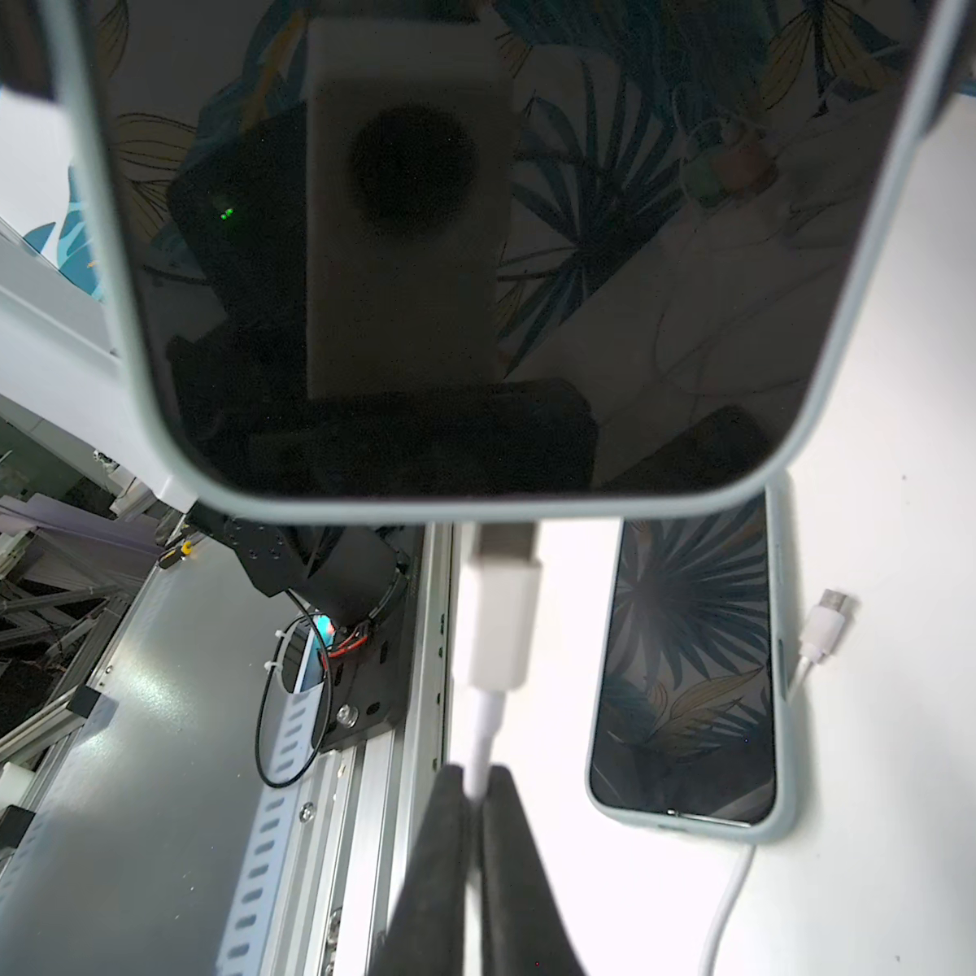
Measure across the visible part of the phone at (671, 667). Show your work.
Physical size ≈ 7.1 cm
Edge pixels: (602, 671), (782, 663)
Apparent size = √((782 - 602)² + (671 - 663)²) = 180 px
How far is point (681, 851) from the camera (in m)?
0.19
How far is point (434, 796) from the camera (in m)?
0.09
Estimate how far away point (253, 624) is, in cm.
50.7
